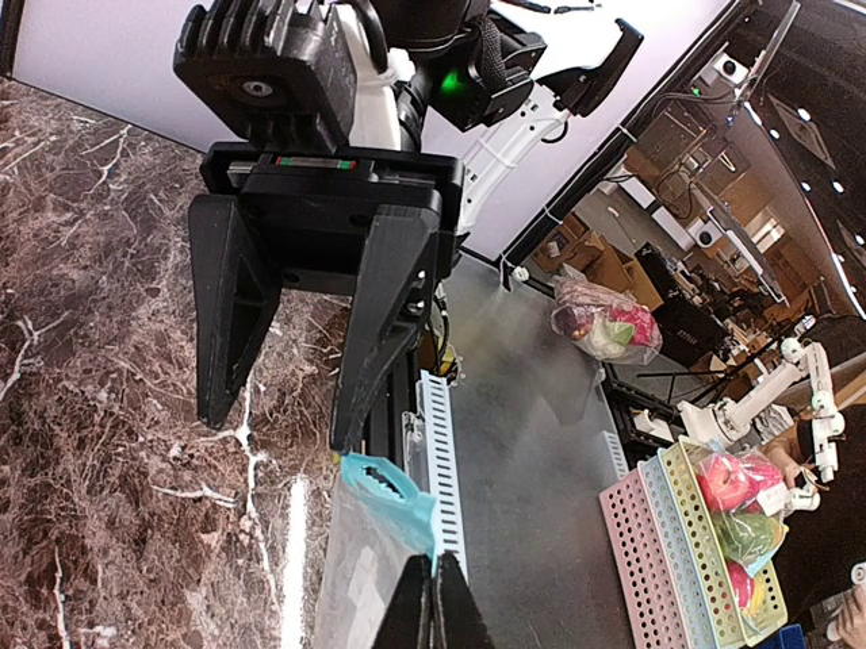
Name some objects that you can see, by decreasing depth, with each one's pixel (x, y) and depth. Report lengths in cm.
1. cardboard box: [613, 269]; 319.5 cm
2. cardboard box: [591, 245]; 314.9 cm
3. yellow plastic basket: [678, 461]; 52.2 cm
4. pink plastic basket: [654, 610]; 46.2 cm
5. bag of fruit: [744, 494]; 45.6 cm

